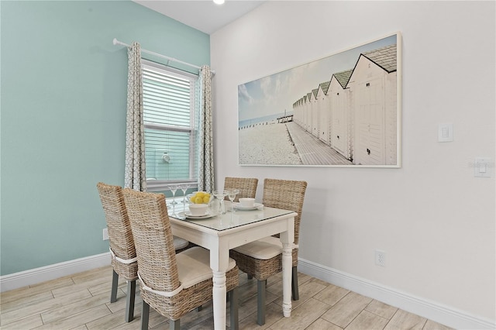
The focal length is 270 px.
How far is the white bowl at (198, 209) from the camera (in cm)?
181.0
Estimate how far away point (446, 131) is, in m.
1.82
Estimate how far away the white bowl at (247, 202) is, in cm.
208.8
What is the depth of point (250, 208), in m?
2.06
